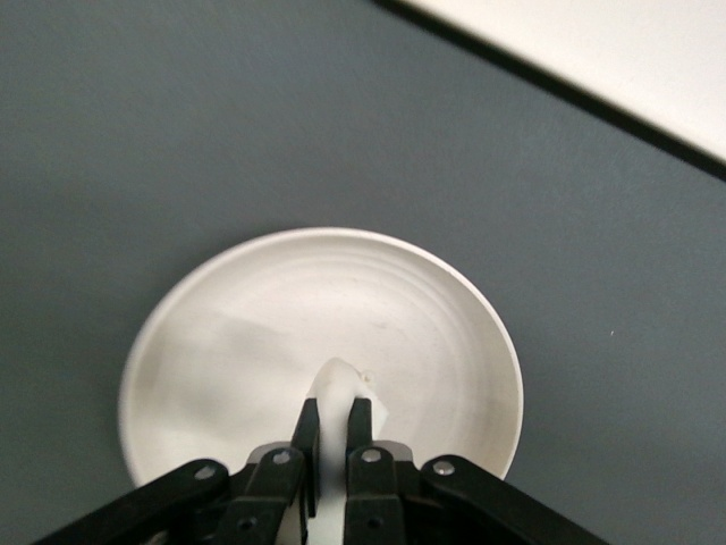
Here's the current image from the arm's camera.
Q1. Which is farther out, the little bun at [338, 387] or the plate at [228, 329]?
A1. The plate

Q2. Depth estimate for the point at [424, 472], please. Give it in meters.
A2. 0.11 m

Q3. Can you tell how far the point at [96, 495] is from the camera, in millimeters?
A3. 242 mm

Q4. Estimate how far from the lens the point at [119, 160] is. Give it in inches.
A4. 8 in

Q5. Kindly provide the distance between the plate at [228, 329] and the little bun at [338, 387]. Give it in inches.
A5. 3 in

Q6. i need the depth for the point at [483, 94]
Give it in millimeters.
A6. 212 mm

